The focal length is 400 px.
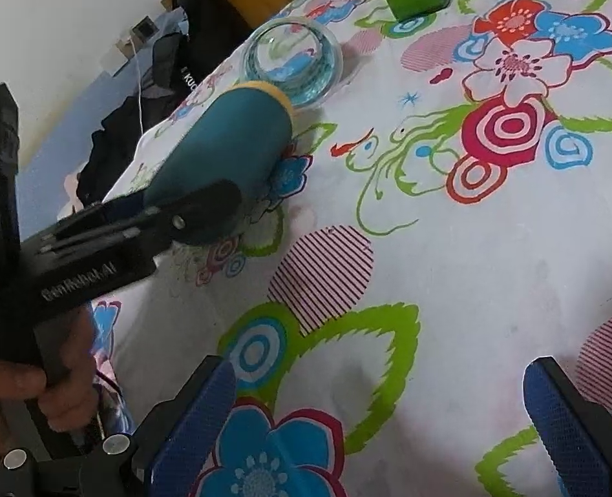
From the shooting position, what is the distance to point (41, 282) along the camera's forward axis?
0.132m

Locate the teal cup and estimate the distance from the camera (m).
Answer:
(227, 151), 0.227 m

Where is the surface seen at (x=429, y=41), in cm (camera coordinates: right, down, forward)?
(8.7, -15.9, 26.3)

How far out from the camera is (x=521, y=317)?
12.6 cm

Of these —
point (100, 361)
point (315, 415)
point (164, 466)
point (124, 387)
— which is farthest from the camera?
point (100, 361)

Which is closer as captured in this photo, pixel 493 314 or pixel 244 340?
pixel 493 314

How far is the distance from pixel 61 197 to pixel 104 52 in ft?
1.806

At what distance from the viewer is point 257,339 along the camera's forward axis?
19.7cm

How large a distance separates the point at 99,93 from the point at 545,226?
1.527 m

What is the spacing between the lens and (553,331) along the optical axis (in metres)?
0.116

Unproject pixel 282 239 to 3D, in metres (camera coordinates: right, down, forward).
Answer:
(-0.014, -0.005, 0.226)

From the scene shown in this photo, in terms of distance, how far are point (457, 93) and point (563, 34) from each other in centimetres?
8.8

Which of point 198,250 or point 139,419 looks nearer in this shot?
point 139,419

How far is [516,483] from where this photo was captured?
97 millimetres

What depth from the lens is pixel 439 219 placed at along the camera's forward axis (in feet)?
0.560

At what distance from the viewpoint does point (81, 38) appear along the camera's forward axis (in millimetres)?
1152

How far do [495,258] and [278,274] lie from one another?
0.113 metres

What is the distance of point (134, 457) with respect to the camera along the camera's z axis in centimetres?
7.2

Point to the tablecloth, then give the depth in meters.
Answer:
[512, 264], 0.138 meters
